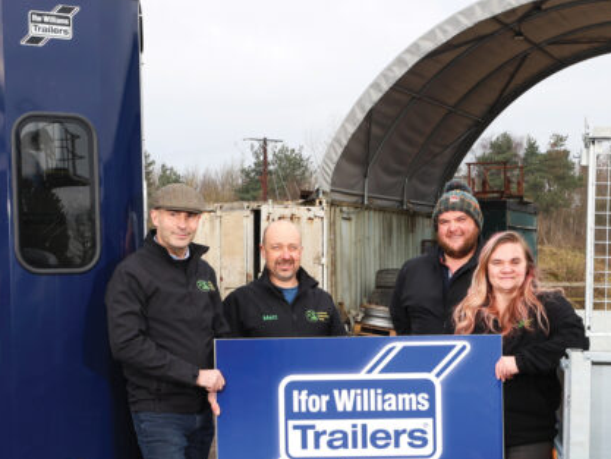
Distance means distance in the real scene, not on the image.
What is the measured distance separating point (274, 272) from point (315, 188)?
11859 mm

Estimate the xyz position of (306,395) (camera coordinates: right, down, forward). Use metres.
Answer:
(0.01, 0.78, 4.98)

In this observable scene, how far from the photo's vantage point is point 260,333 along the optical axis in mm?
5413

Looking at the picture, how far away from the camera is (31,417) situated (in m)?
4.83

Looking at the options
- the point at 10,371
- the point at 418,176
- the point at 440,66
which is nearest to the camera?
the point at 10,371

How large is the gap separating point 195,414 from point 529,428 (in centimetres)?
156

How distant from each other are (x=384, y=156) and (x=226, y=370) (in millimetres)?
13173

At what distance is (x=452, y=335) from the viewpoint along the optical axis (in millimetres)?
4956

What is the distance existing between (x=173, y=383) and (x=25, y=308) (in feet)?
2.42

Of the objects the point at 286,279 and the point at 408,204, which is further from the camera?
the point at 408,204

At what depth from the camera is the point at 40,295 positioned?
4856 mm

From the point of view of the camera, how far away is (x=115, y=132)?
511cm

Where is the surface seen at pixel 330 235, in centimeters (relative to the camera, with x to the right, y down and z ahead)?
(41, 10, 1709)

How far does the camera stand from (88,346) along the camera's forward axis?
4990 mm

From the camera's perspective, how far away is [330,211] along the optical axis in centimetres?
1700

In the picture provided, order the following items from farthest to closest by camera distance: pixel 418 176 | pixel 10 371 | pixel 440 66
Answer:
pixel 418 176
pixel 440 66
pixel 10 371

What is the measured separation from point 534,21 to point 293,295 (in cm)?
1140

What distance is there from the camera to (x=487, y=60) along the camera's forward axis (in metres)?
17.1

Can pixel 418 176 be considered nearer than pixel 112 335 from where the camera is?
No

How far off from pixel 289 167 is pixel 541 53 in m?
39.4

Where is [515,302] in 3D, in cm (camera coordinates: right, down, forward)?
(98, 34, 491)

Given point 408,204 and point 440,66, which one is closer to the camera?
point 440,66

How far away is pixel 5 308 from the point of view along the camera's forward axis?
4.77 metres
